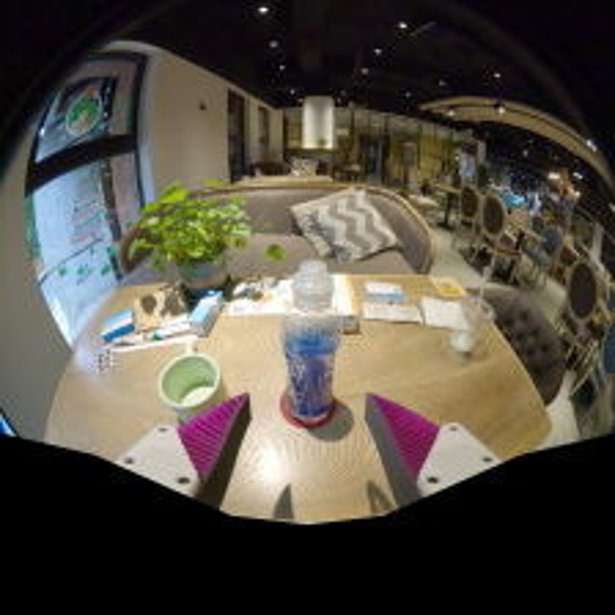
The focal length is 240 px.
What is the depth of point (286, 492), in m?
0.244
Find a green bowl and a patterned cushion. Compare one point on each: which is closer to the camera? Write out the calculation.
Green bowl: pixel (190, 383), depth ~ 35.5 cm
Patterned cushion: pixel (350, 223), depth ~ 125.0 cm
Comparison: 35.5 < 125.0
Closer to the camera: green bowl
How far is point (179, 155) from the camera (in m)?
1.669
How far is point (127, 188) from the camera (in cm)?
121.3
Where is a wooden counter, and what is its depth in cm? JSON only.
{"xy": [413, 372], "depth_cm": 41.1}
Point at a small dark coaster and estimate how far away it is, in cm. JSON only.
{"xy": [292, 418], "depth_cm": 34.1}
